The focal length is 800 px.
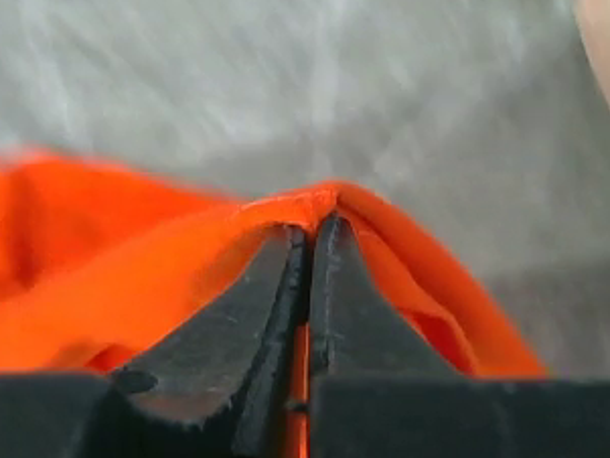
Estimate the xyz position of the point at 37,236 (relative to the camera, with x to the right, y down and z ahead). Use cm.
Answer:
(-13.8, 0.3, 42.2)

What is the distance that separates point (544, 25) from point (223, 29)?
17.3cm

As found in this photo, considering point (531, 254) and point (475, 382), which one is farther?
point (531, 254)

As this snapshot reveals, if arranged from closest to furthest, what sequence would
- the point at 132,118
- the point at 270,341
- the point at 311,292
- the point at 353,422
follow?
the point at 353,422, the point at 270,341, the point at 311,292, the point at 132,118

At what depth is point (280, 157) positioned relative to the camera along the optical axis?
0.42 meters

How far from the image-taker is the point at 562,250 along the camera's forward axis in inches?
14.48

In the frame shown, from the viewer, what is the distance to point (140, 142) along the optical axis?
44.5cm

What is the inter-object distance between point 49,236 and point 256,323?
35.0 cm

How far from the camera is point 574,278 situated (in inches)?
14.37

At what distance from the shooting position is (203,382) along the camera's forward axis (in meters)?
0.08

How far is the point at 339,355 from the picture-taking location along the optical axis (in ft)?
0.28

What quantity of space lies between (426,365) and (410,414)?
50mm

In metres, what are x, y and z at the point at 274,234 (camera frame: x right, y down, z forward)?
(-0.005, 0.001, 0.136)

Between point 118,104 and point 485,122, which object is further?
point 118,104

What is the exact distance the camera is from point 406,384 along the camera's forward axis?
35 millimetres

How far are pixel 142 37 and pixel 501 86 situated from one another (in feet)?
0.67

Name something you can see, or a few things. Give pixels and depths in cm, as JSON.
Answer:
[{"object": "orange cloth", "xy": [45, 242], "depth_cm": 42.1}]

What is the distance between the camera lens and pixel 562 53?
1.233ft
